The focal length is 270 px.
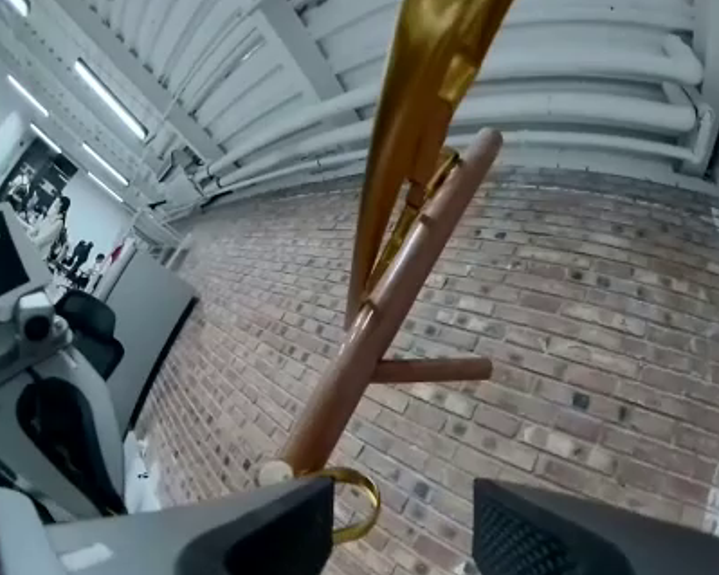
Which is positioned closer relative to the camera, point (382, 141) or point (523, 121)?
point (382, 141)

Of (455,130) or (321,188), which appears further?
(321,188)

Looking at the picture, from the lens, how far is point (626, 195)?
0.698 metres

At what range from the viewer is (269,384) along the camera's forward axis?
1.002m

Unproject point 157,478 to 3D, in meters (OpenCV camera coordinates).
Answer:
(-1.152, 0.952, 1.091)

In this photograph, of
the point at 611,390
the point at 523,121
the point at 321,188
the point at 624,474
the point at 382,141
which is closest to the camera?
the point at 382,141

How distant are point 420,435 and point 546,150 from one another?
3.892 feet

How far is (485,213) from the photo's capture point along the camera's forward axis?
95.6 cm

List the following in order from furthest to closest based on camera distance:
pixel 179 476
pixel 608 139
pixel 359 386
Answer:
pixel 179 476 > pixel 608 139 > pixel 359 386

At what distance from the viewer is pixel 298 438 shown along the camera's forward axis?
14.8 cm

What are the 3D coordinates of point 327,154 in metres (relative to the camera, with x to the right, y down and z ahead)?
(-0.204, -0.804, 1.630)

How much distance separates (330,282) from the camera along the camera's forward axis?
1.161 m

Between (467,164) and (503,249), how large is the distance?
0.664m

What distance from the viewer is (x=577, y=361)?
1.674 ft

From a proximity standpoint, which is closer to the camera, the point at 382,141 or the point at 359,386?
the point at 359,386

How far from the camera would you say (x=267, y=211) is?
2092 millimetres

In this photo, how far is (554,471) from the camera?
1.310 ft

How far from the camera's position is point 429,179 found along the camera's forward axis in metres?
0.232

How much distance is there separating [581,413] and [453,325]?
0.415 metres

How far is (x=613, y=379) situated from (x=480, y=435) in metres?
0.354

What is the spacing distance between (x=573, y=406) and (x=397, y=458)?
18.12 inches

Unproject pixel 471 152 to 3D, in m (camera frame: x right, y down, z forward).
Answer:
(0.112, -0.147, 0.268)

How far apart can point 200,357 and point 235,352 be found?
13.99 inches
